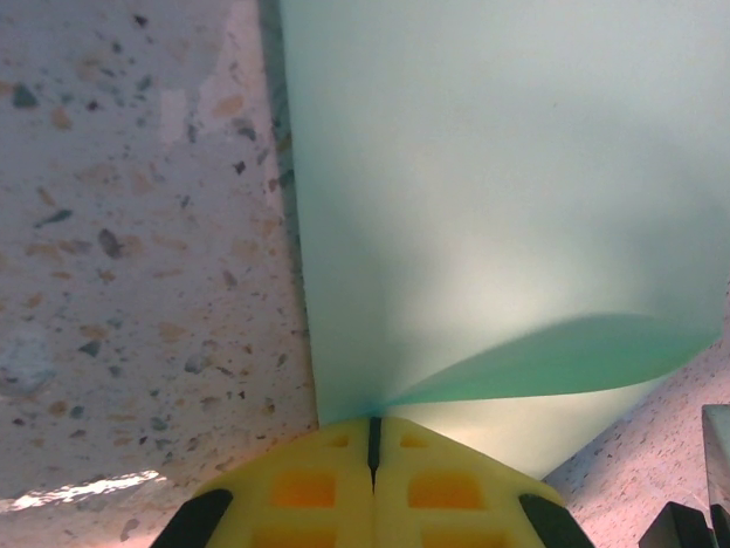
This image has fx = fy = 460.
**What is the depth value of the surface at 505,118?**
7.3 centimeters, roughly.

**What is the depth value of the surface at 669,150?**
9.7 centimeters, roughly.

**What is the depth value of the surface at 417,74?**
6.2 centimeters, roughly.

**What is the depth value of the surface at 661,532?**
13.1 centimeters, roughly.

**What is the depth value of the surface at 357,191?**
6.6 centimeters, roughly.

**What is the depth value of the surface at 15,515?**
6.5 centimeters, roughly.

